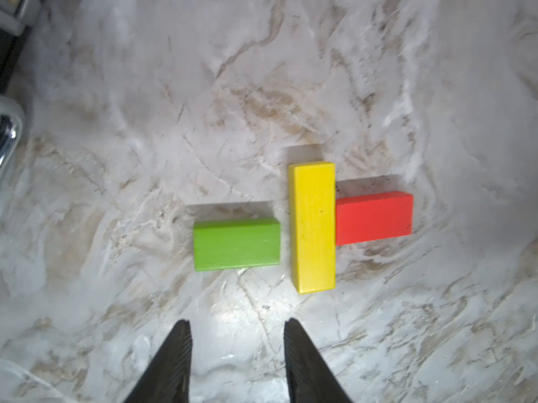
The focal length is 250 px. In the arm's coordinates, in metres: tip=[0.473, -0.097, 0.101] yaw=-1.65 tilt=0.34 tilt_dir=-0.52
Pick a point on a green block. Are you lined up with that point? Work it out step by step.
Green block: at (239, 243)
Going straight down, the gripper lands at: (222, 251)
Gap right in the picture: about 0.012 m
Gap up in the picture: about 0.005 m
Picture right, in the arm's axes = (cos(yaw), sin(yaw)) = (cos(-1.65), sin(-1.65)) = (-0.079, -0.997)
Picture up, in the arm's axes = (-sin(yaw), cos(yaw)) = (0.997, -0.079)
Move = gap right * picture right + gap up * picture up = 0.012 * (-0.079, -0.997) + 0.005 * (0.997, -0.079) = (0.004, -0.012) m
Target = tip + move = (0.473, -0.097) + (0.004, -0.012) = (0.477, -0.109) m
Length of the move = sqrt(0.004^2 + (-0.012)^2) = 0.013 m
Lined up (within 0.02 m)? 0.013 < 0.02, so yes
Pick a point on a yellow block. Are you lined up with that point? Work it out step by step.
Yellow block: at (313, 188)
Going straight down, the gripper lands at: (222, 251)
Gap right in the picture: about 0.062 m
Gap up in the picture: about 0.039 m
Picture right, in the arm's axes = (cos(yaw), sin(yaw)) = (cos(-1.65), sin(-1.65)) = (-0.079, -0.997)
Picture up, in the arm's axes = (-sin(yaw), cos(yaw)) = (0.997, -0.079)
Move = gap right * picture right + gap up * picture up = 0.062 * (-0.079, -0.997) + 0.039 * (0.997, -0.079) = (0.034, -0.065) m
Target = tip + move = (0.473, -0.097) + (0.034, -0.065) = (0.507, -0.162) m
Length of the move = sqrt(0.034^2 + (-0.065)^2) = 0.073 m
Lined up (within 0.02 m)? 0.073 >= 0.02, so no
